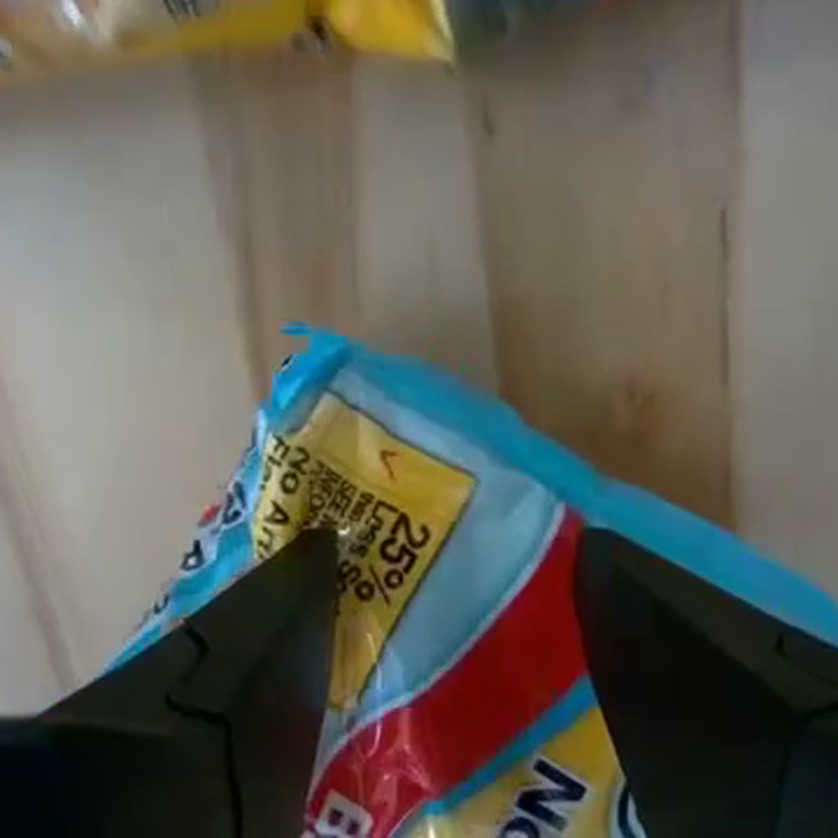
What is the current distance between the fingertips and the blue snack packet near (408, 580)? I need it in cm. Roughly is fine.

Around 1 cm.

